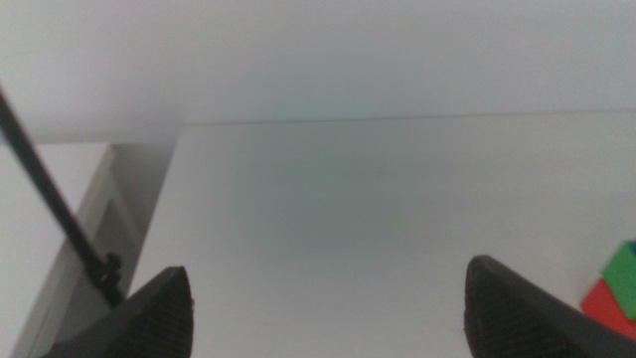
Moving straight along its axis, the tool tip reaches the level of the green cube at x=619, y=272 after 24.5 centimeters.
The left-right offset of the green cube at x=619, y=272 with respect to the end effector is 26.5 centimeters right.
